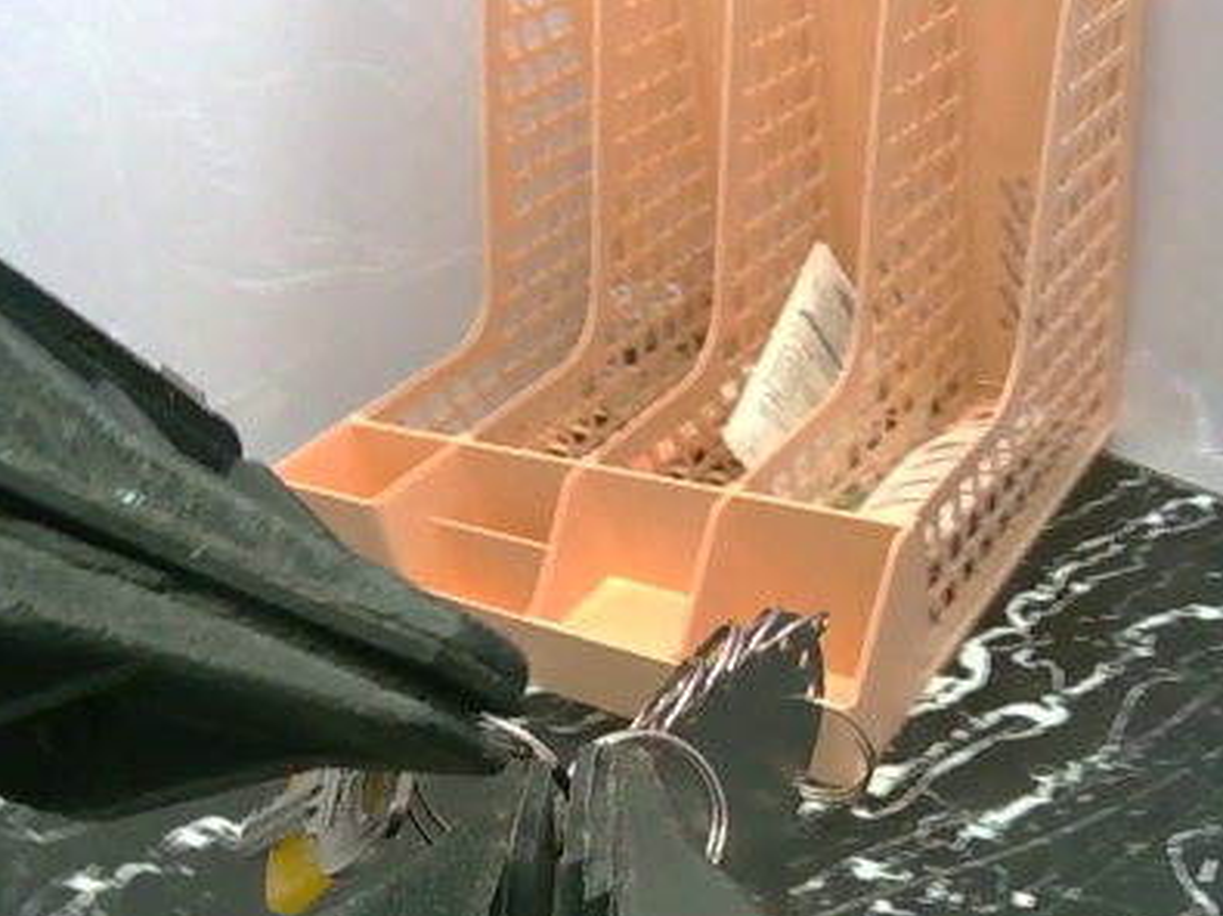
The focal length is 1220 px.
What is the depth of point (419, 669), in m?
0.116
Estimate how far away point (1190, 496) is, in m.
0.611
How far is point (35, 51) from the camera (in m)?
0.618
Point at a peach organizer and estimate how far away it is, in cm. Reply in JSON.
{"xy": [896, 82], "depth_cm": 55.7}
